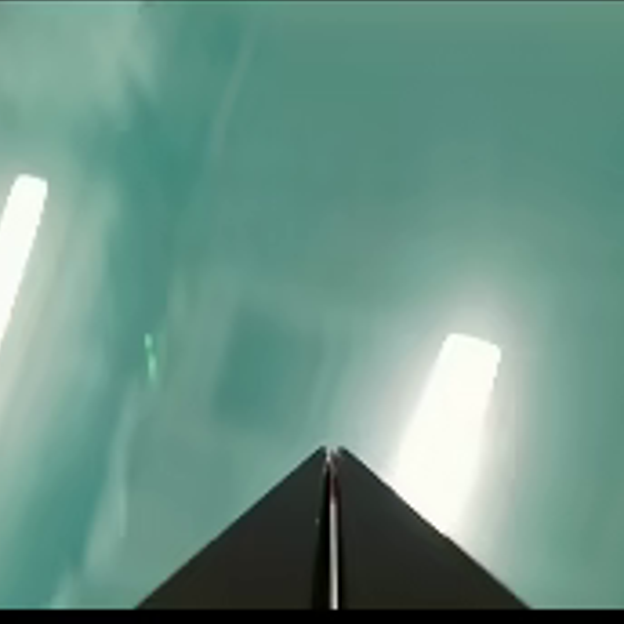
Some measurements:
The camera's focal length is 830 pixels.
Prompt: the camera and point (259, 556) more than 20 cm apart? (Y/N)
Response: N

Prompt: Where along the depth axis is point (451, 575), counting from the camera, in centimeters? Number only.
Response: 11.3

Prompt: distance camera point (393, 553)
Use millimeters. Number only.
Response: 120

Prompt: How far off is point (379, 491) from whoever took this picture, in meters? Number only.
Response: 0.146

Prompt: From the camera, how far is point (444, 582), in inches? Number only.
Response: 4.4

